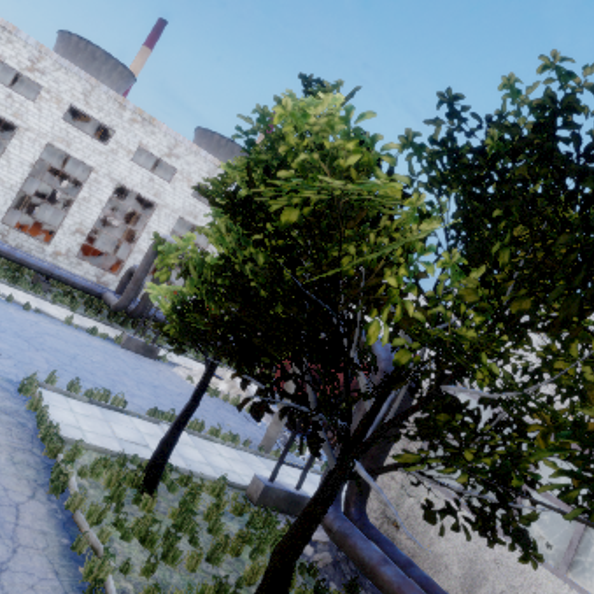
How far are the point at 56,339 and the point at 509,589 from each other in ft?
53.5

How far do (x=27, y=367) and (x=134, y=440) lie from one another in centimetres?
407

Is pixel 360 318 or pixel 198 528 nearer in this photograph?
pixel 360 318

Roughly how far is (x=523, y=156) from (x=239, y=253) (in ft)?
12.6

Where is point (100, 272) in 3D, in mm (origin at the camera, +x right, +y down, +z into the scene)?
(-11945, -1708, 33858)

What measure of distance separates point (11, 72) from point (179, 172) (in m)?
18.5

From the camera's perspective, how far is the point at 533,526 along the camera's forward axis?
21.2 m

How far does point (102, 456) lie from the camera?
43.7 ft

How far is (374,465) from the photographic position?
1464 cm

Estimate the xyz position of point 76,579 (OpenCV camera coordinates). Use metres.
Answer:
(-3.26, 4.05, 8.79)

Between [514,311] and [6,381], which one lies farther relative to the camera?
[6,381]

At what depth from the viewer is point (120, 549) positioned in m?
10.1

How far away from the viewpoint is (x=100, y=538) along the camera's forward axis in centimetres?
997

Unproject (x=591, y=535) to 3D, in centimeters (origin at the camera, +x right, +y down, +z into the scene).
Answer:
(1161, 917, 2387)

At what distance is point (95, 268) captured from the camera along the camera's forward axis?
33636mm

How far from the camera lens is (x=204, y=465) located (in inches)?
643

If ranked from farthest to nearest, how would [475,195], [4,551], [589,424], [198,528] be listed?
[198,528] > [4,551] > [589,424] > [475,195]

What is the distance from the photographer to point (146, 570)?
9.77 meters

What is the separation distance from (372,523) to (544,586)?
4476mm

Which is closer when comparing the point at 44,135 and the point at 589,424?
the point at 589,424

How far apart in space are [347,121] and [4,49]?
29291mm

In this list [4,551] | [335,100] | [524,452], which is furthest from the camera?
[335,100]

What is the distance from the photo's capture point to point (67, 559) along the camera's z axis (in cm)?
910
